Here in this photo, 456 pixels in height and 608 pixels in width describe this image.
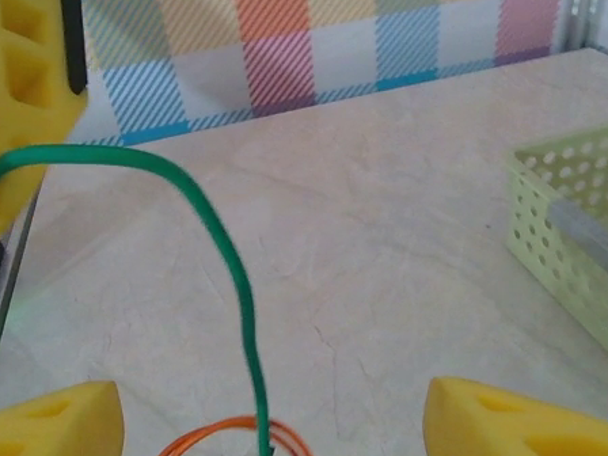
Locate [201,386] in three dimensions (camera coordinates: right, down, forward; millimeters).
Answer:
(-66, 101, 340)

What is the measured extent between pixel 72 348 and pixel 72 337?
11mm

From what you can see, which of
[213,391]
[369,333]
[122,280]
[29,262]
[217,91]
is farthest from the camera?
[217,91]

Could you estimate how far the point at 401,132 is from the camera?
1.889 ft

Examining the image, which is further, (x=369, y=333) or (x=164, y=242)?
(x=164, y=242)

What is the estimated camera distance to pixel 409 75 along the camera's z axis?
2.400ft

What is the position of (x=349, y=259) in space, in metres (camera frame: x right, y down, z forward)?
(0.035, 0.025, 0.423)

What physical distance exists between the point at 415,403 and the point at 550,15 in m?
0.635

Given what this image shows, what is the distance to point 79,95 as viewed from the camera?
103 mm

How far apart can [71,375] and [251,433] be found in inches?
5.34

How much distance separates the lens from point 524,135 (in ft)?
1.801

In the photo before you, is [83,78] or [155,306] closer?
[83,78]

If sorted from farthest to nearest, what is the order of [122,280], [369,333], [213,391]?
1. [122,280]
2. [369,333]
3. [213,391]

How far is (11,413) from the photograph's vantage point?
0.075m

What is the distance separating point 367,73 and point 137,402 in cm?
53.0

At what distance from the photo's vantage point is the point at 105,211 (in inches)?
20.05

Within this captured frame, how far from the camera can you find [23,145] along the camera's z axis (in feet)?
0.283

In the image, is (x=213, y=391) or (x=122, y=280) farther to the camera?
(x=122, y=280)

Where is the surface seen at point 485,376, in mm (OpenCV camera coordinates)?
(108, 89, 331)

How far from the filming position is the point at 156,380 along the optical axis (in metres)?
0.346

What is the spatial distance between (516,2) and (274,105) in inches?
13.67

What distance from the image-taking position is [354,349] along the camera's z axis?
355 mm

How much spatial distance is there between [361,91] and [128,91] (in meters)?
0.309
